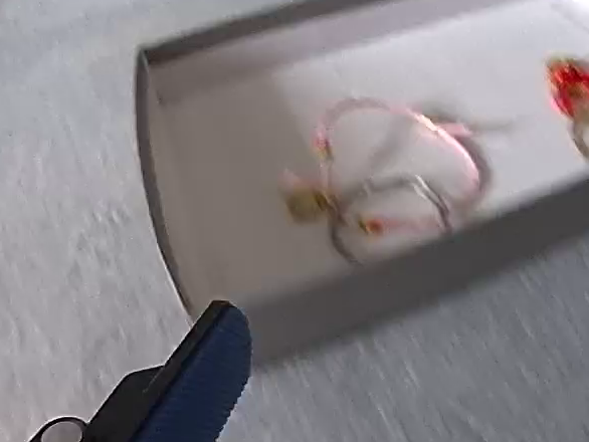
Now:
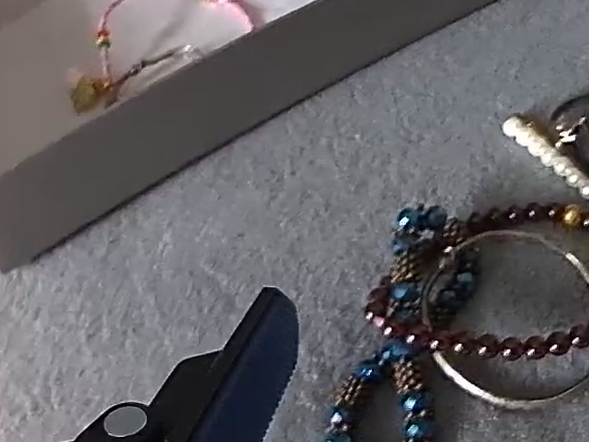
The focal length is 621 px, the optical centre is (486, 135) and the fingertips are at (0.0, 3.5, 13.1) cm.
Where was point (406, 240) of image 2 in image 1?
out of view
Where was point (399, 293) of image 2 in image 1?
out of view
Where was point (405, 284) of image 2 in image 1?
out of view
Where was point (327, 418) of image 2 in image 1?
out of view
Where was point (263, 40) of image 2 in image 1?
[519, 216]
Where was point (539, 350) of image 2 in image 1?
out of view
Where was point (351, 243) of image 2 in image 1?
out of view
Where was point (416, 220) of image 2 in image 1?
out of view
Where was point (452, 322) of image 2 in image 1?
out of view
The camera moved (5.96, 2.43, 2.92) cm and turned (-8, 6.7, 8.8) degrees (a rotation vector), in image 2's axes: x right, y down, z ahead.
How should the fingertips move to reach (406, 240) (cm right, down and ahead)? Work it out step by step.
Match in image 1: out of view, so can't triangulate
Depth: about 15.5 cm
Right of the camera = (x - centre x) * depth / focal length = (406 - 486) * 15.5 / 621 = -2.0 cm
Down from the camera = (y - centre y) * depth / focal length = (240 - 135) * 15.5 / 621 = 2.6 cm
From the fingertips = (right, down, depth) - fingertips = (-2.0, 2.6, 15.5) - (0.0, 3.5, 13.1) = (-2.0, -0.9, 2.4) cm
If I closed now, would that point be between the fingertips? no
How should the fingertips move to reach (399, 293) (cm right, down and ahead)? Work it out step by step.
Match in image 1: out of view, so can't triangulate
Depth: about 14.6 cm
Right of the camera = (x - centre x) * depth / focal length = (399 - 486) * 14.6 / 621 = -2.0 cm
Down from the camera = (y - centre y) * depth / focal length = (293 - 135) * 14.6 / 621 = 3.7 cm
From the fingertips = (right, down, depth) - fingertips = (-2.0, 3.7, 14.6) - (0.0, 3.5, 13.1) = (-2.0, 0.2, 1.5) cm
If I closed now, would that point be between the fingertips? maybe
